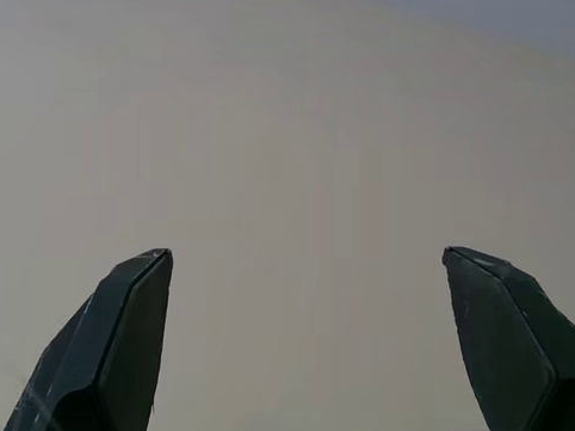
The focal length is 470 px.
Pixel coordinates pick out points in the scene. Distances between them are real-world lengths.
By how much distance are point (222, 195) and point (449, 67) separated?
0.51 m

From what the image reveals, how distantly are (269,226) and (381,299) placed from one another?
0.333ft

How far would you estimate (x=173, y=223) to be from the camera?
34.6 centimetres

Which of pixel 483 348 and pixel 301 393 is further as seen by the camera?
pixel 301 393

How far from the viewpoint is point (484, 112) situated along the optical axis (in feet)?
2.00

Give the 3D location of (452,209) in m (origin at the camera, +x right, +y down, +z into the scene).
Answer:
(0.145, -0.005, 0.418)

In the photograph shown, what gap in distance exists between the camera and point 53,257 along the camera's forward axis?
302 mm

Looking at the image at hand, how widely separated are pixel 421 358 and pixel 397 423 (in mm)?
49

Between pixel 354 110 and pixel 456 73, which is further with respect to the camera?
pixel 456 73

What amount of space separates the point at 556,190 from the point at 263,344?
36.0 centimetres

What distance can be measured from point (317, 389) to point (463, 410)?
8.1 cm

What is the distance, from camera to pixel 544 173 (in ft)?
1.63

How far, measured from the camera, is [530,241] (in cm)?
39.5

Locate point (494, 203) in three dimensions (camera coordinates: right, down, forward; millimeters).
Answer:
(189, -10, 436)

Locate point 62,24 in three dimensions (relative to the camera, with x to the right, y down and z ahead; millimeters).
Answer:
(-317, -269, 665)

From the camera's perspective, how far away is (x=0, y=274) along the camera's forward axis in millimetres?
284

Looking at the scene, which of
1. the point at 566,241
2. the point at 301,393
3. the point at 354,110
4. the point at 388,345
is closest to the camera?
the point at 301,393

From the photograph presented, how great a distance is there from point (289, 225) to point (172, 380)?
157mm

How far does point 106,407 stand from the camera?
77 millimetres

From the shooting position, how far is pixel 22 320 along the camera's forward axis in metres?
0.26

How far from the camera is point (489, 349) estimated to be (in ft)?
0.32

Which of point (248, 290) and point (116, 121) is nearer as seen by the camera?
point (248, 290)

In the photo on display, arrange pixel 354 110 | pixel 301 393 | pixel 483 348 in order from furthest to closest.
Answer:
pixel 354 110
pixel 301 393
pixel 483 348
